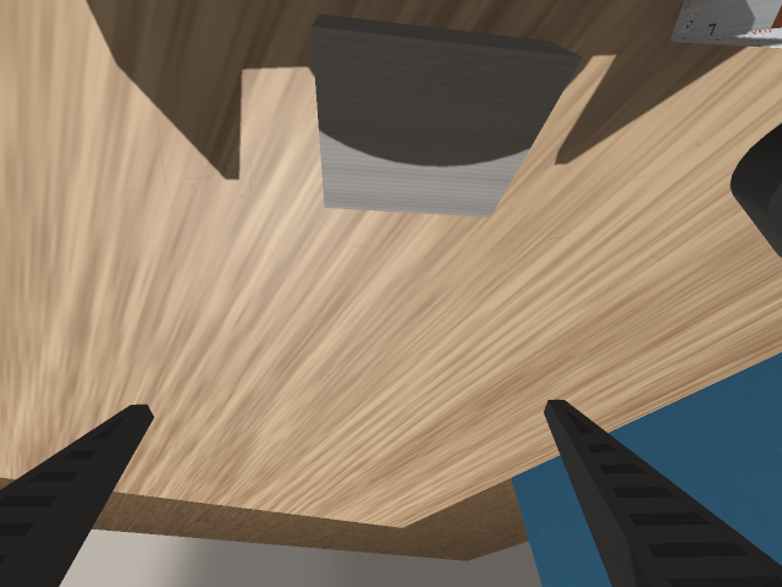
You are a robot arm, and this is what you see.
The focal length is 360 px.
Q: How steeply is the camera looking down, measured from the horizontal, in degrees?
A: Approx. 46 degrees.
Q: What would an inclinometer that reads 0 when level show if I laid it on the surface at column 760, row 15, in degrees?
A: Approx. 90 degrees.
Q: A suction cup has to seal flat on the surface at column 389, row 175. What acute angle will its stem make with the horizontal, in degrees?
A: Approx. 69 degrees.
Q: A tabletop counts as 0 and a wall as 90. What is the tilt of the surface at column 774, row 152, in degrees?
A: Approx. 90 degrees.
